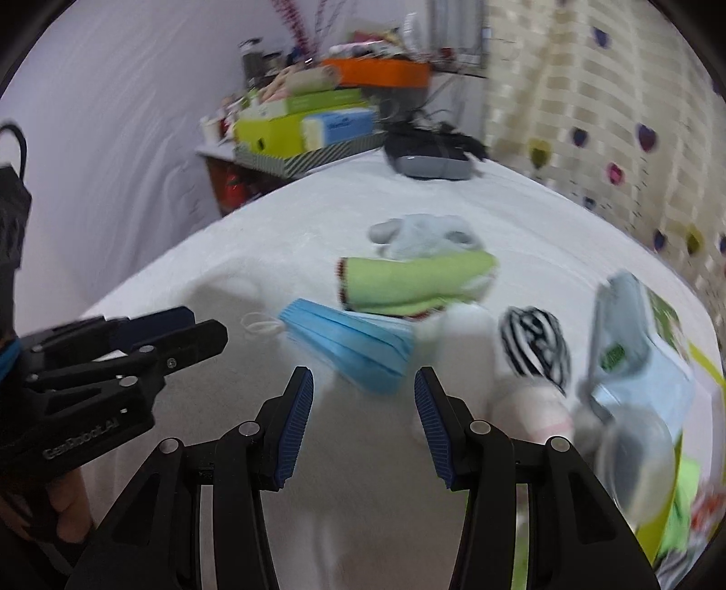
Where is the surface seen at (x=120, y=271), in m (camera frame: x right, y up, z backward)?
(-0.936, 0.128, -0.786)

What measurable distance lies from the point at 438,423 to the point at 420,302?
0.360 ft

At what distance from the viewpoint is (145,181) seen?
0.709m

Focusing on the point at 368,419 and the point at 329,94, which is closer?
the point at 368,419

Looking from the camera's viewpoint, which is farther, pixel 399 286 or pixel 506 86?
pixel 506 86

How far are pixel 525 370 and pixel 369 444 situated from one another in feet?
0.371

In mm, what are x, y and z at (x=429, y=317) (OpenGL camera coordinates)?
(52, -10, -209)

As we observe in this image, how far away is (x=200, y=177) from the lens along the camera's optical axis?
868 millimetres

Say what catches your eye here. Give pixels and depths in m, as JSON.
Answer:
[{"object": "striped sock", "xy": [536, 344], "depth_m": 0.162}, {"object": "blue mask", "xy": [349, 344], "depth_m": 0.153}]

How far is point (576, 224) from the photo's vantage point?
317 millimetres

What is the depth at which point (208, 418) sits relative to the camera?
0.155m

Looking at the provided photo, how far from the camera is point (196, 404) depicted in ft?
0.529

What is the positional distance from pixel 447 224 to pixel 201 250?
0.263 meters

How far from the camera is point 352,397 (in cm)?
16.8

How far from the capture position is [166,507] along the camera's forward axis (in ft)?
0.132

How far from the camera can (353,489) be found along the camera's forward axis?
0.129 metres

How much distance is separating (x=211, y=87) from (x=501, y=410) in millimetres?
1166

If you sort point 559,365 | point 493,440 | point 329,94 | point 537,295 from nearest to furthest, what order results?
1. point 493,440
2. point 559,365
3. point 537,295
4. point 329,94
